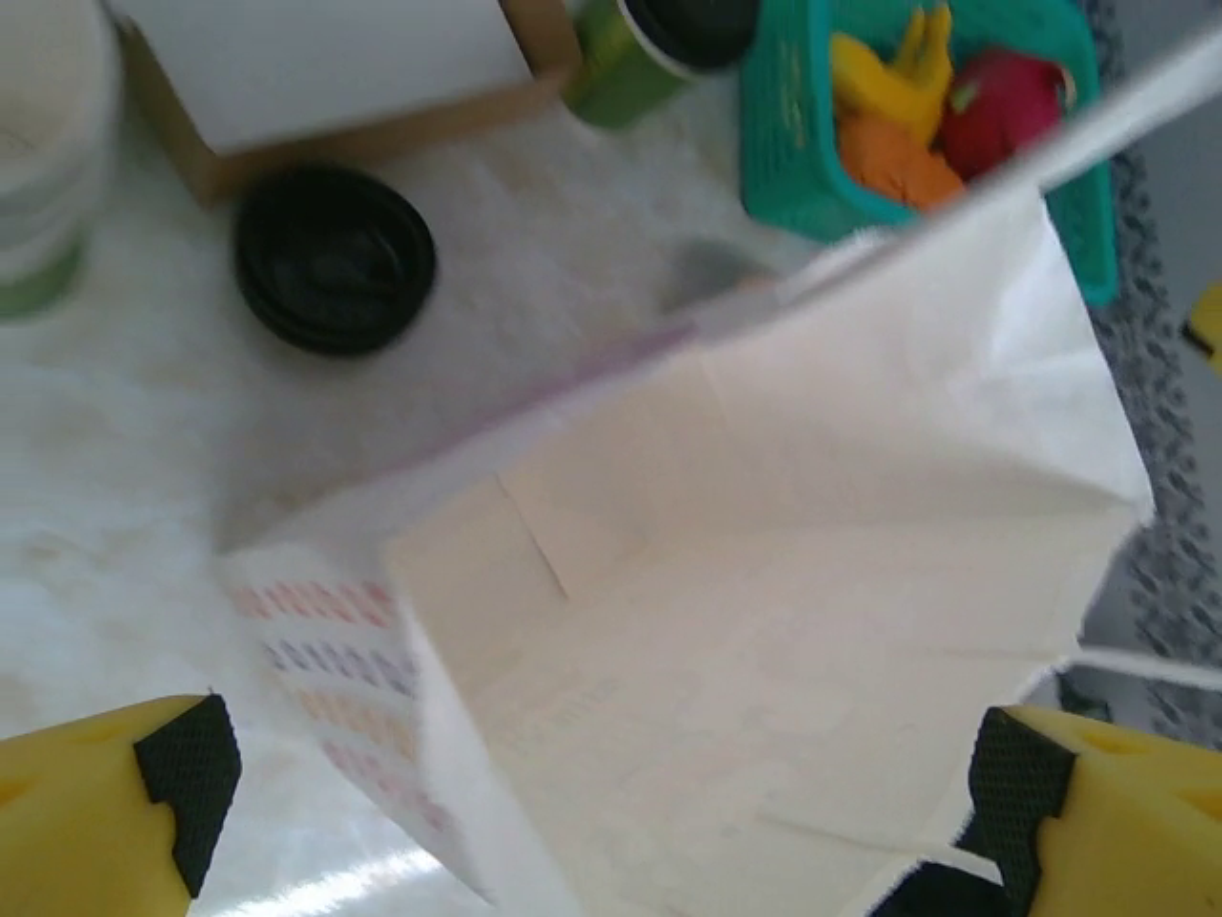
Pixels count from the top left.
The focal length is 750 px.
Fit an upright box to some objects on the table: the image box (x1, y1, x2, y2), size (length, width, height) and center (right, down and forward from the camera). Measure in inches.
- black plastic lid: [235, 166, 437, 355]; [3.5, 3.3, 1.6]; [-5.2, -3.6, 14.0] in

